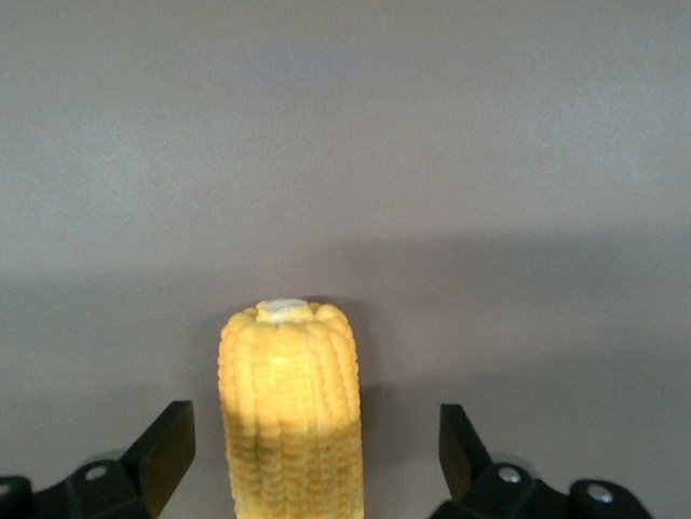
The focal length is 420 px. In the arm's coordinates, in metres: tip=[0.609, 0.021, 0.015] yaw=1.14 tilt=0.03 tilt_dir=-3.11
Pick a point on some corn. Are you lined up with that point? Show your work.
Corn: pixel (288, 389)
Spot straight below the gripper: (320, 413)
Offset right in the image: about -0.008 m
Offset up in the image: about 0.019 m
Image right, in the arm's axes = (cos(yaw), sin(yaw)) = (cos(1.14), sin(1.14)) = (0.418, 0.909)
Image up, in the arm's axes = (-sin(yaw), cos(yaw)) = (-0.909, 0.418)
Move = offset right * image right + offset up * image up = -0.008 * (0.418, 0.909) + 0.019 * (-0.909, 0.418) = (-0.021, 0.001) m
Goal = tip + move = (0.609, 0.021) + (-0.021, 0.001) = (0.588, 0.022) m
Distance to move = sqrt((-0.021)^2 + 0.001^2) = 0.021 m
Lined up (within 0.02 m)? 0.021 >= 0.02, so no
